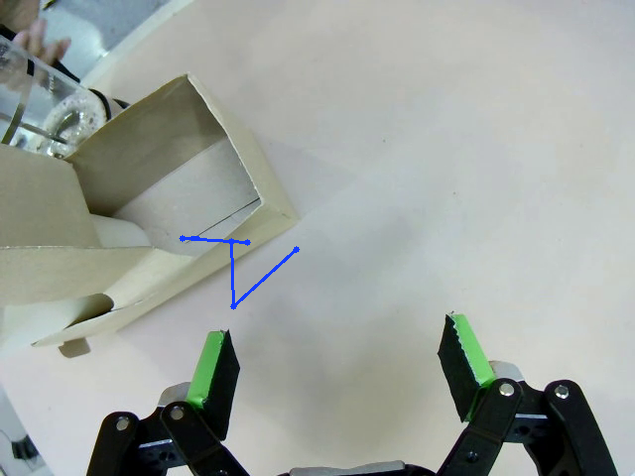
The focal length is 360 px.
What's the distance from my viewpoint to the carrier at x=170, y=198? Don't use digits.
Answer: ten inches
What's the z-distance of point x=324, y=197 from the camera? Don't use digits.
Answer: ten inches
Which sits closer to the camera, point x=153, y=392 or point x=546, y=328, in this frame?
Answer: point x=546, y=328
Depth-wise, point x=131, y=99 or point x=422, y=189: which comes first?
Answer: point x=422, y=189
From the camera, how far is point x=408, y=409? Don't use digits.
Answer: nine inches
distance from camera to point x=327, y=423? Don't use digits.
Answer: nine inches
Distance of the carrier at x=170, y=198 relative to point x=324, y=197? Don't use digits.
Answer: five inches
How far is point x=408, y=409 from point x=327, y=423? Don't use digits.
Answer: two inches
